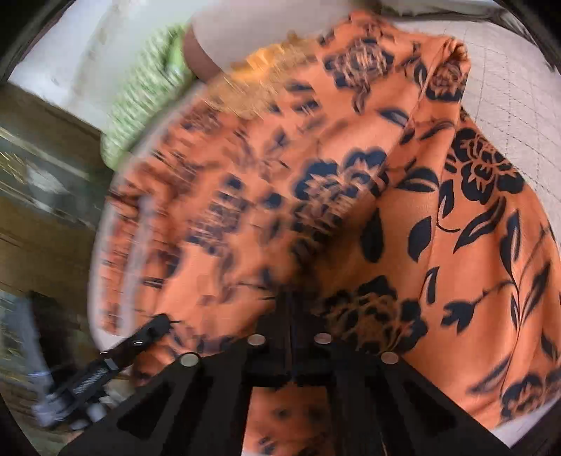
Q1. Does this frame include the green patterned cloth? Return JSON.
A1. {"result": true}

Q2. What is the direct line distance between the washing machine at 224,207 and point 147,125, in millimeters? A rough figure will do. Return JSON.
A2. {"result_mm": null}

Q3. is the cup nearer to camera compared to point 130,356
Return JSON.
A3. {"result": null}

